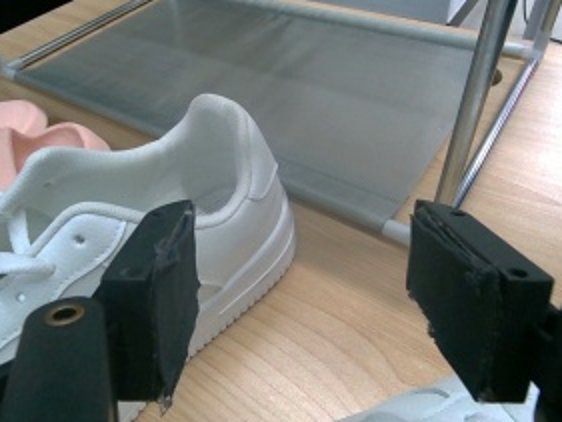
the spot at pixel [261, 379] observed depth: 220 mm
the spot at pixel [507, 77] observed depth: 389 mm
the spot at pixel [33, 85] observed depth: 439 mm
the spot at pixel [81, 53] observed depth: 481 mm
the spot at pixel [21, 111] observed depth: 370 mm
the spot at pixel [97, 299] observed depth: 69 mm
